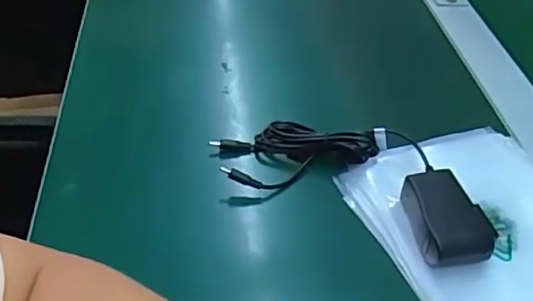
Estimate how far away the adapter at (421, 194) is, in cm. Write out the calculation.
Edge pixels: (210, 141), (484, 260)
Real size ≈ 23.8 cm
Size in pixels = √((484 - 210)² + (260 - 141)²) = 299 px
Focal length ≈ 570 px
Distance = focal length × real size / size in pixels = 570 × 23.8 / 299 = 45.4 cm
